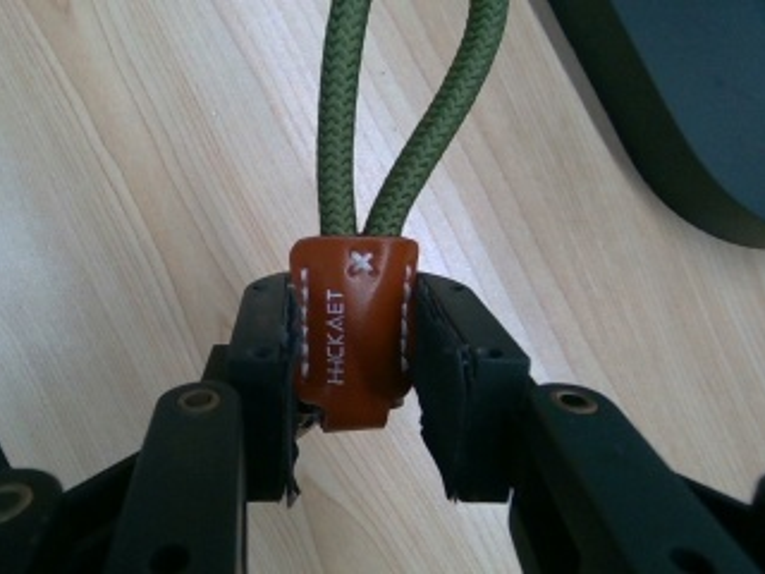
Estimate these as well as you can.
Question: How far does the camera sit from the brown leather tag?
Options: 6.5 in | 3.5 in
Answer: 3.5 in

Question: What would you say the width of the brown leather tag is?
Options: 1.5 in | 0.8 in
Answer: 0.8 in

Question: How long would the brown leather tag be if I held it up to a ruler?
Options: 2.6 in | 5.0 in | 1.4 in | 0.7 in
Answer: 1.4 in

